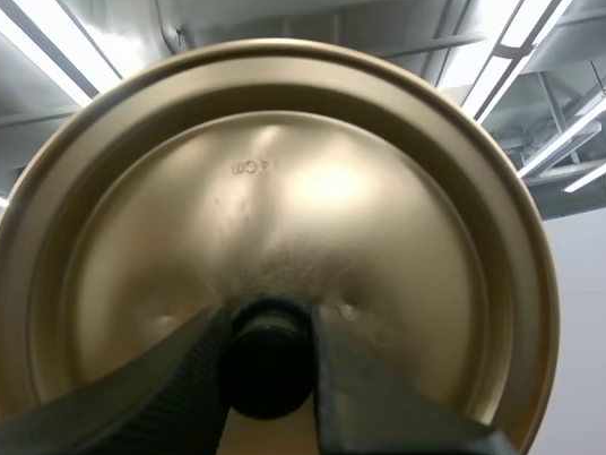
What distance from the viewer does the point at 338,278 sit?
143 millimetres

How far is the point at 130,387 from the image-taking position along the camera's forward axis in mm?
77

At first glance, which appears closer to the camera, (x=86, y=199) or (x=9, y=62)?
(x=86, y=199)

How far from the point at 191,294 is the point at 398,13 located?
195.9 centimetres

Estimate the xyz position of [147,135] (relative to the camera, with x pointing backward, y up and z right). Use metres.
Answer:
(-0.145, 0.030, -0.051)

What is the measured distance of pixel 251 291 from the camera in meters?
0.142

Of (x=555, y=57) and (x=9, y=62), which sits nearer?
(x=9, y=62)

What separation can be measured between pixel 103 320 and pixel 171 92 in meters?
0.078

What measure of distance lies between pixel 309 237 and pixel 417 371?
56 mm

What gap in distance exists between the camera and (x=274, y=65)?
144 mm

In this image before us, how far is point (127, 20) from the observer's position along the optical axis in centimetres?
167.9

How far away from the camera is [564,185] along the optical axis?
4735mm

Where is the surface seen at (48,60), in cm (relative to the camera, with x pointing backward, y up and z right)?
(-144.1, 54.7, -83.4)

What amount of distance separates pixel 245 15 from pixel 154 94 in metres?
1.750

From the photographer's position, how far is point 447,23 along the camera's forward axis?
1907 millimetres

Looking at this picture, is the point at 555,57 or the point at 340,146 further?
the point at 555,57

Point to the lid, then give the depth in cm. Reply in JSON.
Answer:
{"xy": [291, 198], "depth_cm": 14.4}

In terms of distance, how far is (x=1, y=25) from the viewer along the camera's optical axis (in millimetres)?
1297
